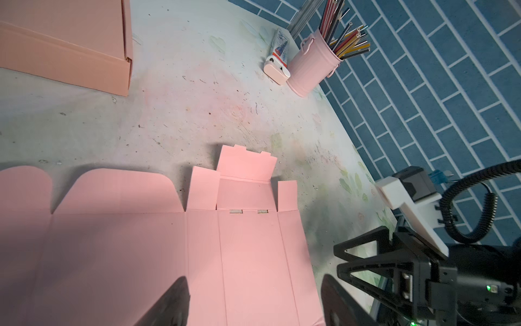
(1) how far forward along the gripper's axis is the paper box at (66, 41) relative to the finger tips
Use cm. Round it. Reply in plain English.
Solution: Depth-wise, along the approach, the paper box at (66, 41) lies in front of the fingers by 13 cm.
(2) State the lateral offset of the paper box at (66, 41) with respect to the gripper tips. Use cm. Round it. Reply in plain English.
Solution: The sideways correction needed to align the end effector with the paper box at (66, 41) is 16 cm to the left.
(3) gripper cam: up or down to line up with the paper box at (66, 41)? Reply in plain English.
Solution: To aim directly at the paper box at (66, 41), the end effector must shift, in its own camera frame, up.
